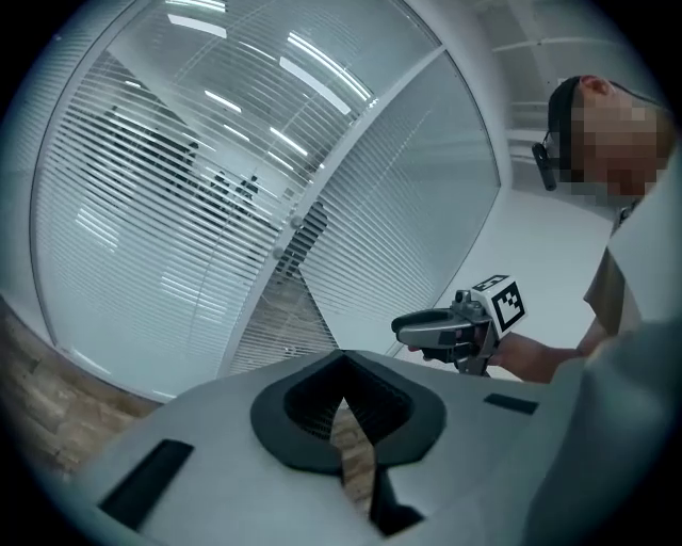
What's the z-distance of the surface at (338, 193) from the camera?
56.6 centimeters
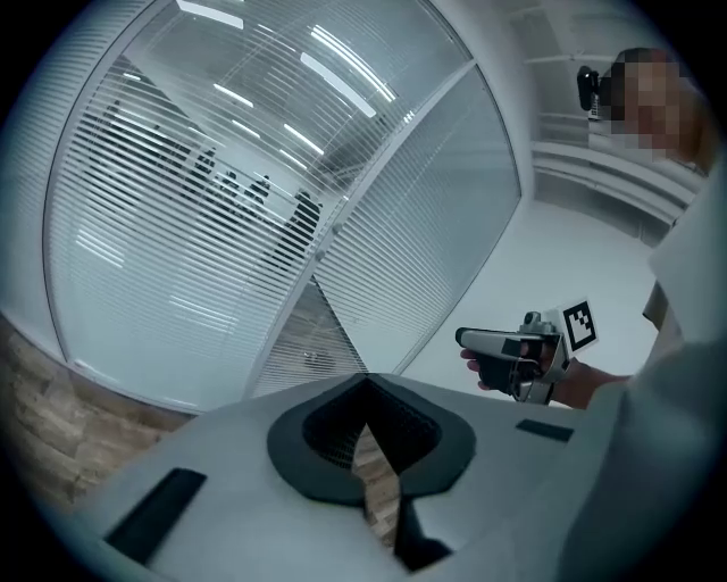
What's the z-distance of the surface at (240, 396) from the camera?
72.4 centimeters
